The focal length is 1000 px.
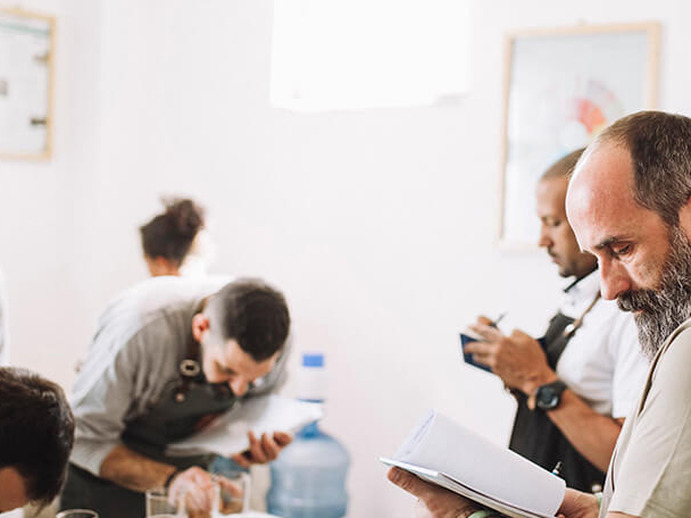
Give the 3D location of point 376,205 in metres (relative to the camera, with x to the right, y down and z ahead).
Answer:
(0.12, -0.20, 3.72)

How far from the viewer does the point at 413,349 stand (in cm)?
361

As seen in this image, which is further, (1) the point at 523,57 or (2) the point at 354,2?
(2) the point at 354,2

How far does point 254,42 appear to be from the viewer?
4.07 meters

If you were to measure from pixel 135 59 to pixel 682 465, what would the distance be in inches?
141

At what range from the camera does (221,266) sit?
4174 millimetres

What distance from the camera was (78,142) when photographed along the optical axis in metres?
4.30

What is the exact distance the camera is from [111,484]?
292 cm

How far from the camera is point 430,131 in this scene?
3.57m

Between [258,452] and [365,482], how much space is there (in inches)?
40.0

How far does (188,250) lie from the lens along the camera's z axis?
134 inches

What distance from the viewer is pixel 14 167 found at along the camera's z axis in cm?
412

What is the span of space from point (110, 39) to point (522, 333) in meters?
2.51

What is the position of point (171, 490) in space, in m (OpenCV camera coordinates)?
(-0.44, 0.58, 2.54)

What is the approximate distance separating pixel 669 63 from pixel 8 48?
258 cm

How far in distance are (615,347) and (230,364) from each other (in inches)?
40.3

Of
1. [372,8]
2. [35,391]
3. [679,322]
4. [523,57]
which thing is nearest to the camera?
[679,322]

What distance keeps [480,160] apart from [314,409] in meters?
1.14

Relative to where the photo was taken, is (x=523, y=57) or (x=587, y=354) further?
(x=523, y=57)

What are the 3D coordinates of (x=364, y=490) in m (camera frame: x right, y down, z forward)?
(0.07, 0.86, 3.74)

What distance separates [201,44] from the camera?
423cm

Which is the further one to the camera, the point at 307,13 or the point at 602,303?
the point at 307,13

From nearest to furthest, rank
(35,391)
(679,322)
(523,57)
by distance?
(679,322), (35,391), (523,57)
